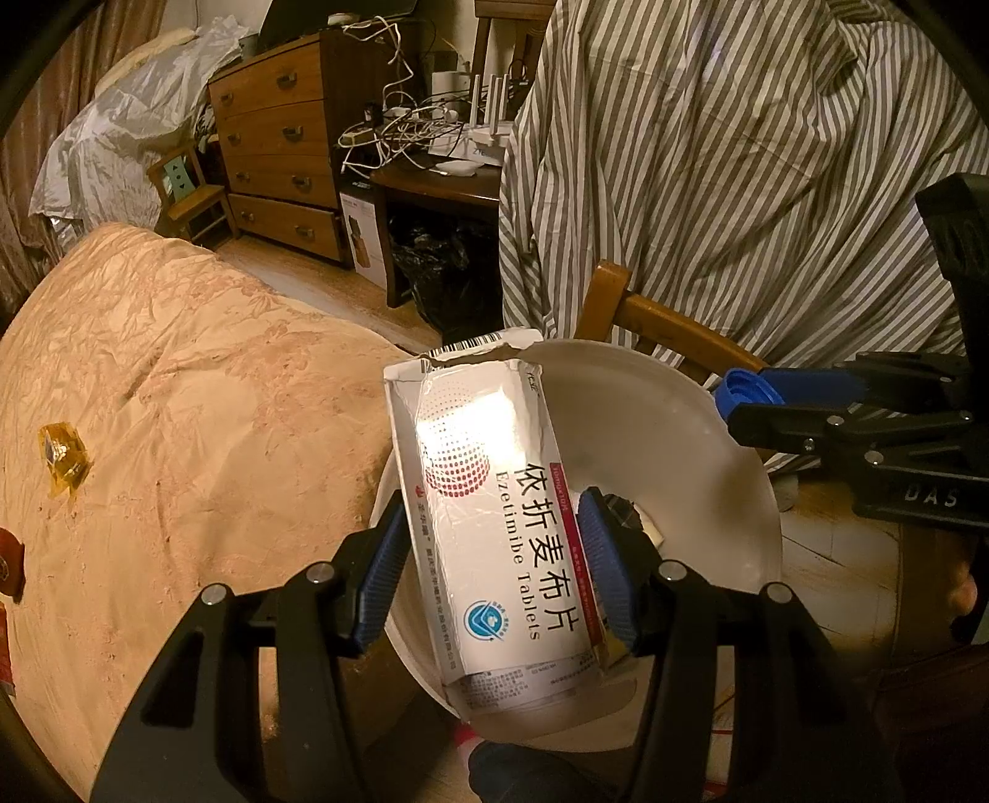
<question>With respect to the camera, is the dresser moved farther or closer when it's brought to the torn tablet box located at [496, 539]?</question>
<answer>Closer</answer>
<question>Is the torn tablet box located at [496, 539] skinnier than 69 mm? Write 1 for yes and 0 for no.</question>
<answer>1</answer>
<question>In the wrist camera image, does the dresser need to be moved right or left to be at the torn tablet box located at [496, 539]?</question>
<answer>Right</answer>
